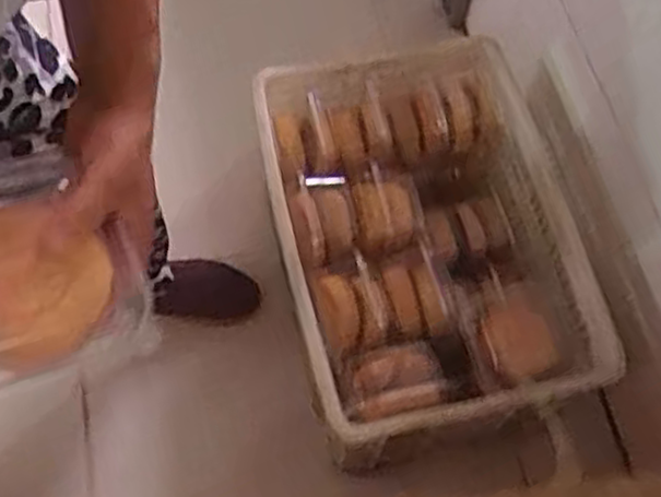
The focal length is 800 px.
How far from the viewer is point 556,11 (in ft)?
3.716

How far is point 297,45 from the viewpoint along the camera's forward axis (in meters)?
1.682

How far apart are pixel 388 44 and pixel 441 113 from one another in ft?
1.526

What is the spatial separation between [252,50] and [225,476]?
3.168 feet

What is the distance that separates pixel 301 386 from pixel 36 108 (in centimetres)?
59.0

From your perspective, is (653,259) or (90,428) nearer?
(653,259)

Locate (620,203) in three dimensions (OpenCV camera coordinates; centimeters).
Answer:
(38.5, -6.0, 105.6)

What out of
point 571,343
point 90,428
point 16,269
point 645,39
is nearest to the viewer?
point 16,269

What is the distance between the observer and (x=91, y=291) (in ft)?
1.612

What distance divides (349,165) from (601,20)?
0.380m

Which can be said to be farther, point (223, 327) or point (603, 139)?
point (223, 327)

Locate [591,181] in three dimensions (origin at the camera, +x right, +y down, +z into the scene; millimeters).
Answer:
(371, -95, 1129)

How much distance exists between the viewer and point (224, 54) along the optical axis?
1.755 meters

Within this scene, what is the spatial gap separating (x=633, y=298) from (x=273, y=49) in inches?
38.14

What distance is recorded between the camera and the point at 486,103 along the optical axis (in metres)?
1.176

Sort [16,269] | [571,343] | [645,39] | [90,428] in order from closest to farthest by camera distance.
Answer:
[16,269]
[645,39]
[571,343]
[90,428]

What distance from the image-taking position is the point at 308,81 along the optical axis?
1164mm

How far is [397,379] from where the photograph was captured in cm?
95.7

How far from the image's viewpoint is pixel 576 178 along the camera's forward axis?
116.5 centimetres

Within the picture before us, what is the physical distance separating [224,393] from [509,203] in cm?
50.2

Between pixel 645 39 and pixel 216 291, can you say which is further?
pixel 216 291

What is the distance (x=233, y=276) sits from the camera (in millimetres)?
1265

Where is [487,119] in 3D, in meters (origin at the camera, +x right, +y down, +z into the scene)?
(0.233, -0.191, 1.176)
